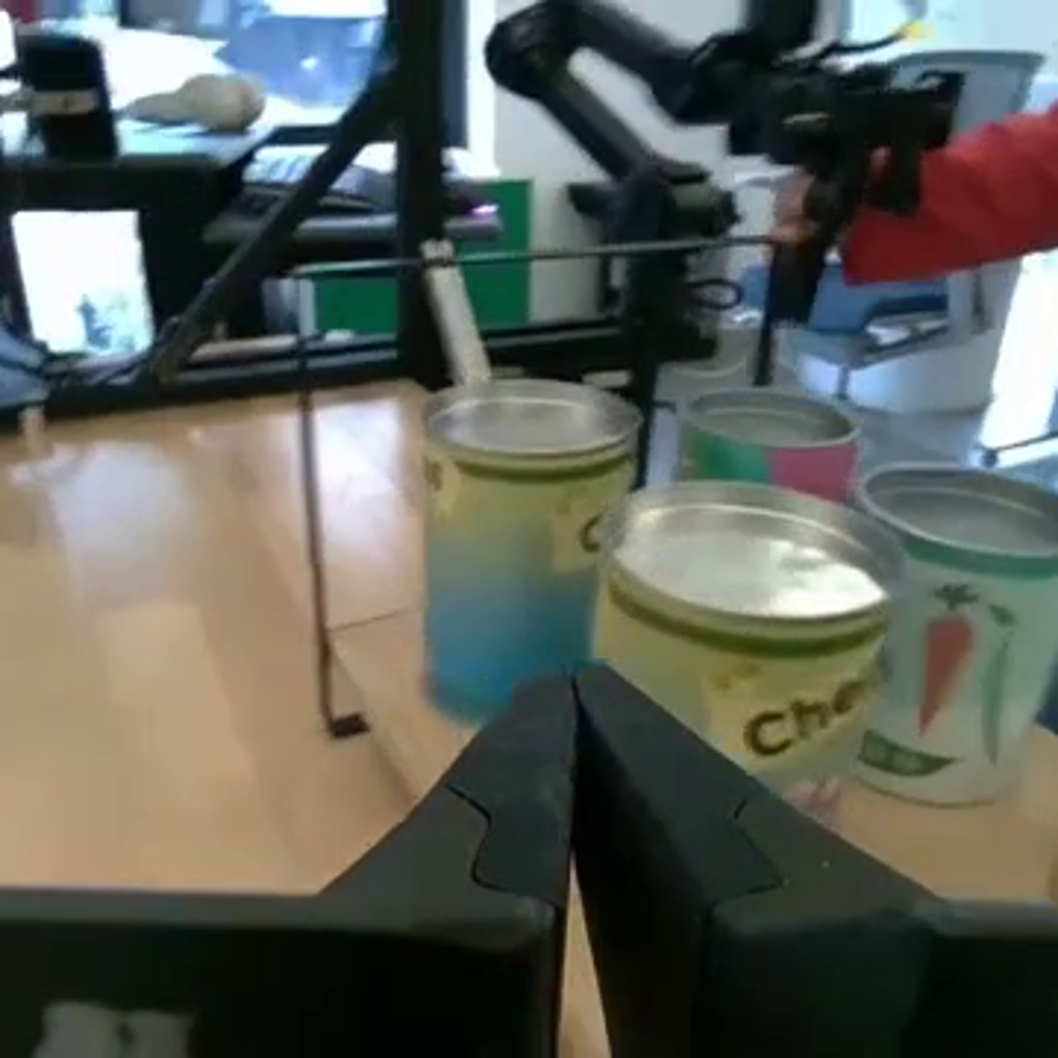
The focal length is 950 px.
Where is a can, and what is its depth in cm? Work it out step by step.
Position in the image: (745, 636)
Edges: (598, 597), (873, 662)
Size in the image = √((873 - 598)² + (662 - 597)²) = 283 px
Real size ≈ 5.7 cm
Depth = focal length · real size / size in the image = 950 · 5.7 / 283 = 19.1 cm
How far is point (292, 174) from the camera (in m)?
1.227
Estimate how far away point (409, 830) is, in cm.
6.7
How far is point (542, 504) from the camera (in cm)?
26.7
